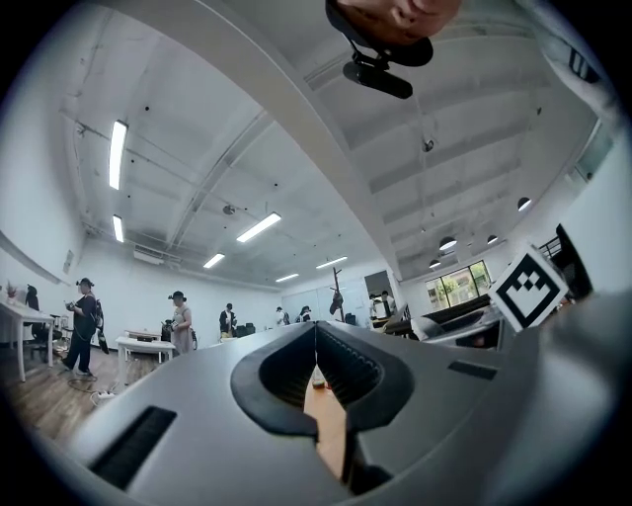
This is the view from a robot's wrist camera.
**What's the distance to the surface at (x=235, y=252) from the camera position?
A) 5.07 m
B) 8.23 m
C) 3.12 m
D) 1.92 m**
A

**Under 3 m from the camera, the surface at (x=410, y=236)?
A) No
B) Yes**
A

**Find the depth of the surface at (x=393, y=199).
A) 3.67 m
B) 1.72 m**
A

